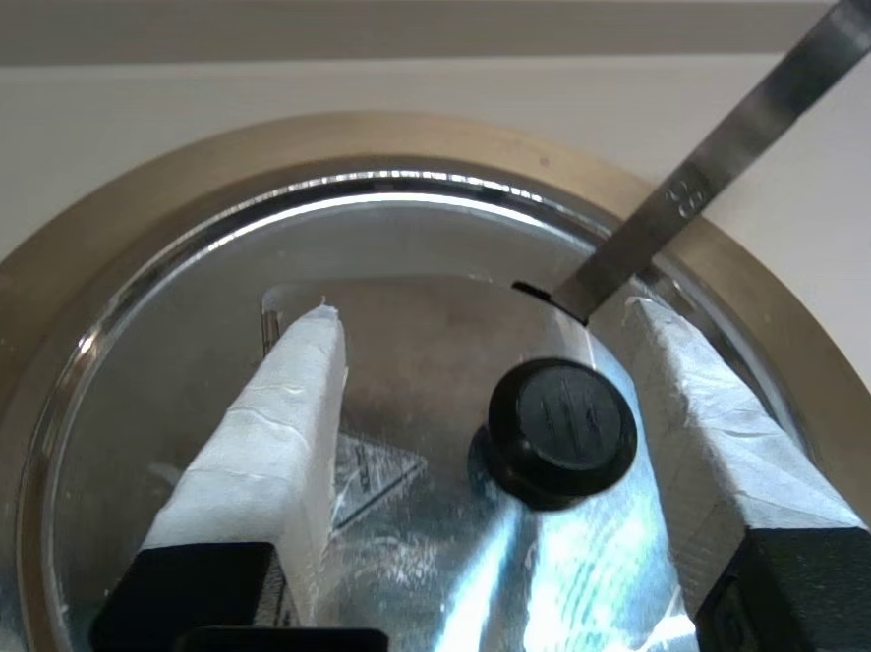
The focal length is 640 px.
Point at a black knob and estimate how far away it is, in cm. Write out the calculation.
Pixel: (561, 430)
Endpoints: (486, 464), (624, 398)
Apparent span = √((624 − 486)² + (464 − 398)²) = 153 px
True span ≈ 4.4 cm
Distance = focal length × true span / apparent span = 640 × 4.4 / 153 = 18.4 cm
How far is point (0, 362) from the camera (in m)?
0.18
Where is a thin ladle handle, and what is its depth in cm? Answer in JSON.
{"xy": [714, 162], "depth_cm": 18.6}
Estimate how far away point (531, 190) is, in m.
0.25
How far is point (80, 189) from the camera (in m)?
0.23
